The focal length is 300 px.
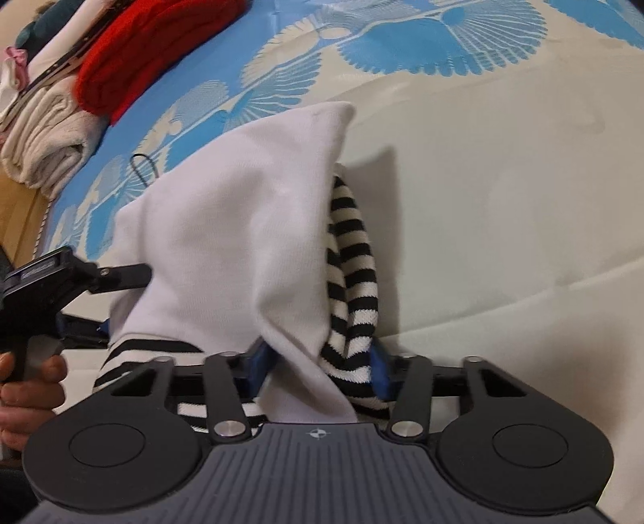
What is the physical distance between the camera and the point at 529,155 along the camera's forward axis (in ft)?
0.50

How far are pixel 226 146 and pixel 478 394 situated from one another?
0.583 ft

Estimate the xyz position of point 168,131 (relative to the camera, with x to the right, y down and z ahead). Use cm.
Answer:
(-25.8, -24.2, 43.3)

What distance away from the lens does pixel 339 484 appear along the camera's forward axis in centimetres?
4.1

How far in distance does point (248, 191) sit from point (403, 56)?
22.3cm

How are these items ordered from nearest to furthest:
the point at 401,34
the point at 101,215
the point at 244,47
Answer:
the point at 401,34, the point at 244,47, the point at 101,215

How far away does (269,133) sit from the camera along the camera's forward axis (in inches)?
6.18

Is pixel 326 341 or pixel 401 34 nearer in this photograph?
pixel 326 341

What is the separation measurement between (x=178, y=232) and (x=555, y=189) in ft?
0.76

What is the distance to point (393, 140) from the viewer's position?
0.680 ft

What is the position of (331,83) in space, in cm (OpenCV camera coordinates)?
(1.4, -19.3, 26.5)

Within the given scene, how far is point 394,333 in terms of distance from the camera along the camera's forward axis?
6.49 inches

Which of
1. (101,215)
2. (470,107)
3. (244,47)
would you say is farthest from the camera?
(101,215)

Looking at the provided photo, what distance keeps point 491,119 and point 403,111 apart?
7.2cm

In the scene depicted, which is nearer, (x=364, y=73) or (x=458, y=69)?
(x=458, y=69)

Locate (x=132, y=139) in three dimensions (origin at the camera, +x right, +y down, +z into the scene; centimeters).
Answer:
(-42.8, -30.5, 54.8)

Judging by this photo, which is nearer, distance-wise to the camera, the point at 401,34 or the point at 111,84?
the point at 401,34

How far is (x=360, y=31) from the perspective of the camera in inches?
11.04

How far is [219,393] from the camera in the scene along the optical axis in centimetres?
6.9

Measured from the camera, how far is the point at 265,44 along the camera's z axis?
0.38 metres

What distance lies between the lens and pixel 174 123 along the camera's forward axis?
43.6 centimetres

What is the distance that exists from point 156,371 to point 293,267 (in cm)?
7.9

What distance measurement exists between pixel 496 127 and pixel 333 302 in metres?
0.17
